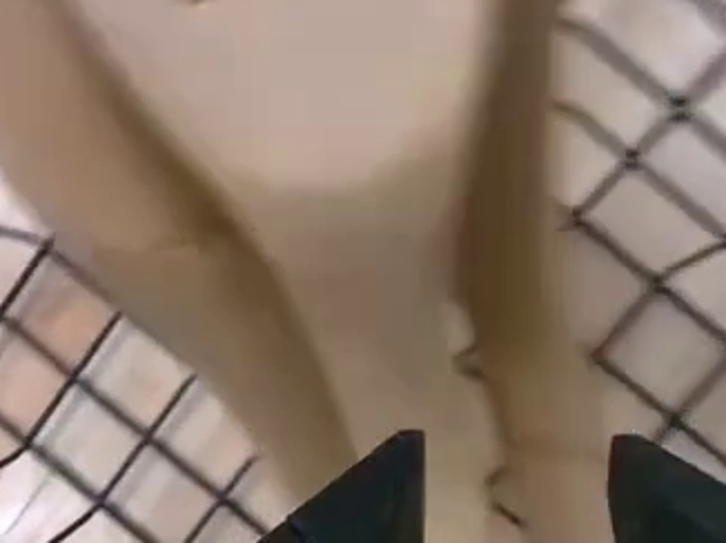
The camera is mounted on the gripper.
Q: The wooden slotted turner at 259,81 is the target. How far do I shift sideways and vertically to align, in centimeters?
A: Left by 3.4 centimetres, up by 5.7 centimetres
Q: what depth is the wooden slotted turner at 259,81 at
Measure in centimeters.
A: 8.9 centimetres
